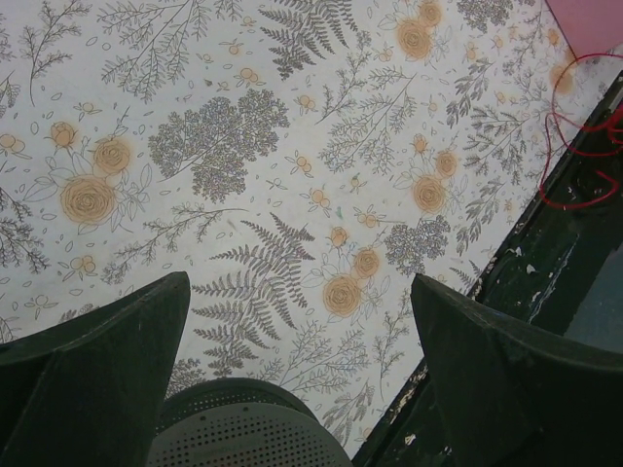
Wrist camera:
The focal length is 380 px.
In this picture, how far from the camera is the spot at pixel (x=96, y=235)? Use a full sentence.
Seen from the camera, the spot at pixel (x=96, y=235) lies at a depth of 30.8 cm.
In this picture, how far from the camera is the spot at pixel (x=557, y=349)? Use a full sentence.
Seen from the camera, the spot at pixel (x=557, y=349) lies at a depth of 7.7 cm.
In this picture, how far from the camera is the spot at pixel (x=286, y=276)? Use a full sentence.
Seen from the camera, the spot at pixel (x=286, y=276) lies at a depth of 35.5 cm.
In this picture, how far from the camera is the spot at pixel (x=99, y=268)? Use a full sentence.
Seen from the camera, the spot at pixel (x=99, y=268) lies at a depth of 30.7 cm.
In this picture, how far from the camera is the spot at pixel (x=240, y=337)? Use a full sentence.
Seen from the camera, the spot at pixel (x=240, y=337) lies at a depth of 33.9 cm.
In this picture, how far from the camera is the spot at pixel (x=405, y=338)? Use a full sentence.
Seen from the camera, the spot at pixel (x=405, y=338) lies at a depth of 39.1 cm.
